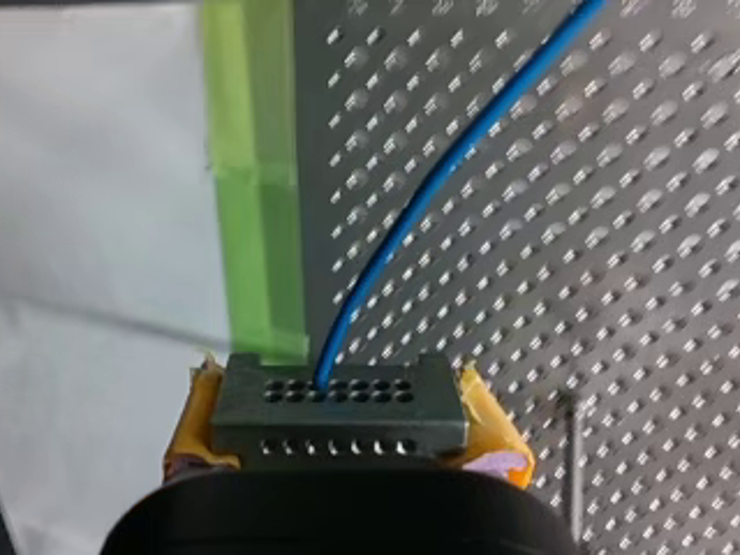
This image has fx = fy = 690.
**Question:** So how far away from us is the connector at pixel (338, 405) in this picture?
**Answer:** It's roughly 12 cm from the lens.

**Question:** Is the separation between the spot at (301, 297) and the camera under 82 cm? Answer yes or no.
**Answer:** Yes.

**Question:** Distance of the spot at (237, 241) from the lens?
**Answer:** I'd say 40 cm.

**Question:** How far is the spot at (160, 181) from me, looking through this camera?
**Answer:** 40 cm from the camera.

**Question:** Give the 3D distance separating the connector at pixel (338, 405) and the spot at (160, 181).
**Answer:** I get 31 cm.

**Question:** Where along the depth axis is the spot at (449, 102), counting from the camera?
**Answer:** About 34 cm from the camera.

